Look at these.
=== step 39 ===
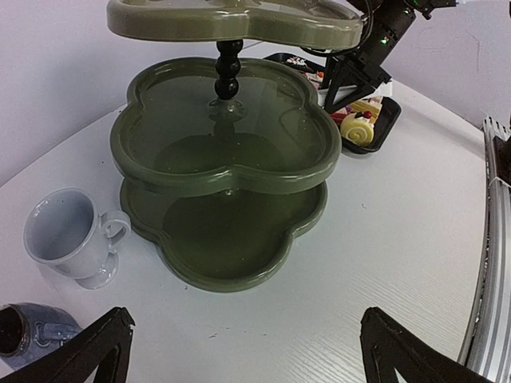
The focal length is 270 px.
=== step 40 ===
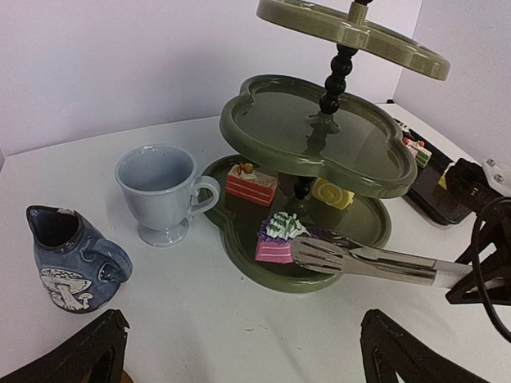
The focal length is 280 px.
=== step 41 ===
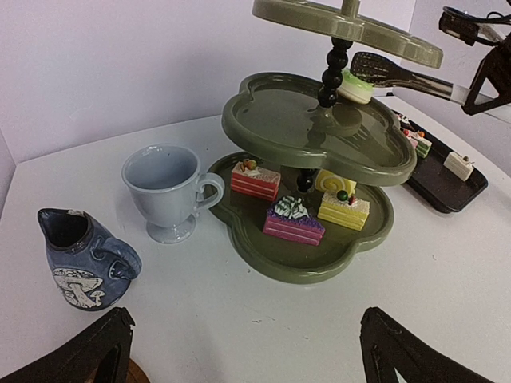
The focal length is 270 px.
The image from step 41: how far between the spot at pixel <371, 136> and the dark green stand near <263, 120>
12.6 cm
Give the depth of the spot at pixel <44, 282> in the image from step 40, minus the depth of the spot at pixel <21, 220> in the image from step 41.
-10.8 cm
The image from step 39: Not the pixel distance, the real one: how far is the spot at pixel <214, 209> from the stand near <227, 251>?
6.4 cm
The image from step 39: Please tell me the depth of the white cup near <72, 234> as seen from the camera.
26.5 cm
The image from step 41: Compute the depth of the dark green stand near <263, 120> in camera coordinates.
28.4 cm
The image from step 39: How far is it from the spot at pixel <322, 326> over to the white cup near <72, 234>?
29.8 cm
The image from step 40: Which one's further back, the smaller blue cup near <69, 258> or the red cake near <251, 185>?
the red cake
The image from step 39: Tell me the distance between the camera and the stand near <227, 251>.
30.9 cm
